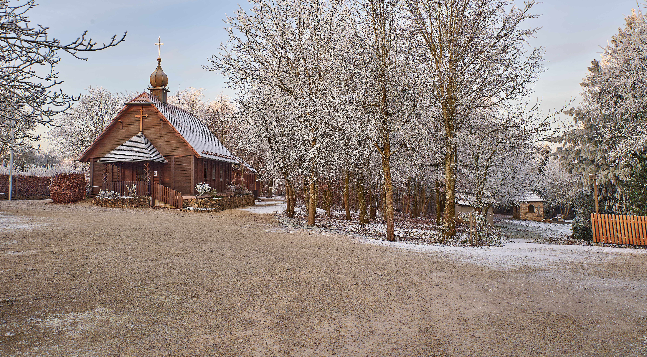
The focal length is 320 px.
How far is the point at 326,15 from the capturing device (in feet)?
47.5

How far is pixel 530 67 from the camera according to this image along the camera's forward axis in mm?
12688

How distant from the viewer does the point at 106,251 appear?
23.8 feet

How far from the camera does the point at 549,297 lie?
521cm

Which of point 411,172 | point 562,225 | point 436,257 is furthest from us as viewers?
point 562,225

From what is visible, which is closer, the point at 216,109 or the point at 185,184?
the point at 185,184

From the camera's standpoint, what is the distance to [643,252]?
33.9 feet

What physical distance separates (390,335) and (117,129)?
26.5 meters

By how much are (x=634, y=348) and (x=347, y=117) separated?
31.2 ft

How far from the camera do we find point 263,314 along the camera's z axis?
14.1 ft

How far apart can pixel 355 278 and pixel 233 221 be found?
1028 centimetres

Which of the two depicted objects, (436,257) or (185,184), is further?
(185,184)

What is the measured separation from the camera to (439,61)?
13875 millimetres

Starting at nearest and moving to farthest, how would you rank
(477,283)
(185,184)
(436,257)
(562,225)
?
(477,283) → (436,257) → (185,184) → (562,225)

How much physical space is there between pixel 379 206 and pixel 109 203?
75.3 ft

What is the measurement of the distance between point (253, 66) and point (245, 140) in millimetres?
4371

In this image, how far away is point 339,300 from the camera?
4914mm

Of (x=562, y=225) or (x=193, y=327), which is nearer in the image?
(x=193, y=327)

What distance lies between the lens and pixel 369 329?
3.97m

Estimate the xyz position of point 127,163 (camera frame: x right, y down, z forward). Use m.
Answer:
(-13.98, -1.07, 22.56)

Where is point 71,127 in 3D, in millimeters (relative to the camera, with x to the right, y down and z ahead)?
(-31639, -6421, 39781)

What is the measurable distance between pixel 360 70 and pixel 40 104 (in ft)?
31.3

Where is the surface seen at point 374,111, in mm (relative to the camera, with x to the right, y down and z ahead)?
(1966, -2605, 12266)
